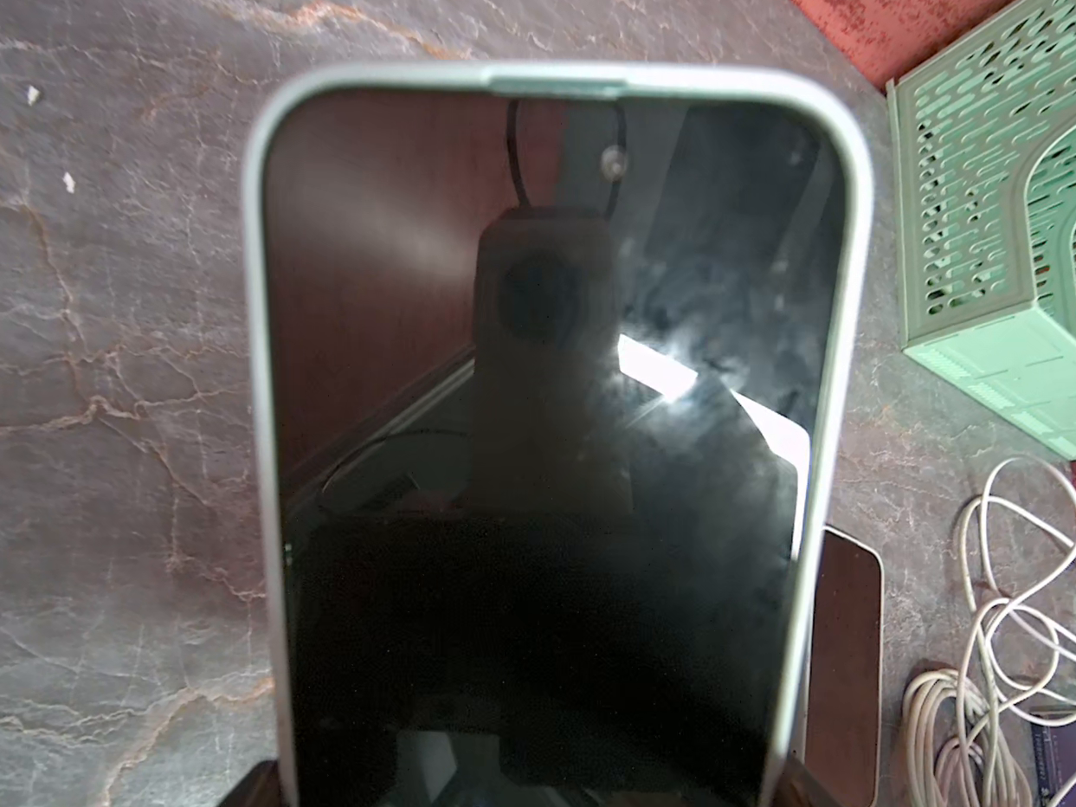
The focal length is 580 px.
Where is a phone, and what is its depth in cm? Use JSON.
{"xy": [525, 210], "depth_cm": 7.0}
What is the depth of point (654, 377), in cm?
7.4
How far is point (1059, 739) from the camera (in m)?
0.483
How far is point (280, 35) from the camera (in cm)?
24.9
